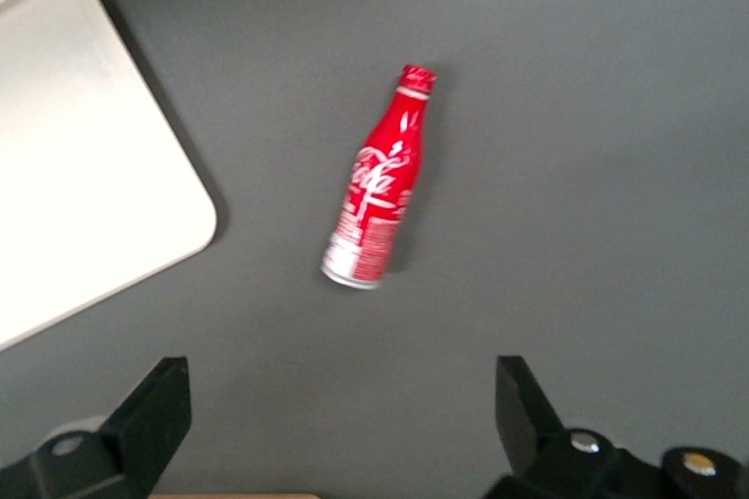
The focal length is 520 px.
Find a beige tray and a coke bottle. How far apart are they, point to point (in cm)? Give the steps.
Beige tray: pixel (39, 161), depth ~ 46.9 cm
Coke bottle: pixel (377, 187), depth ~ 40.8 cm
Offset across the image ~ 30.7 cm
Depth offset = 46.9 - 40.8 = 6.1 cm
Straight-line distance = sqrt(offset across the image**2 + depth offset**2) = sqrt(30.7**2 + 6.1**2) = 31.3 cm
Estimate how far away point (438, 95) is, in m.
0.446
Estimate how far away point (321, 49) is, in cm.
44.2
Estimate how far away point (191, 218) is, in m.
0.471
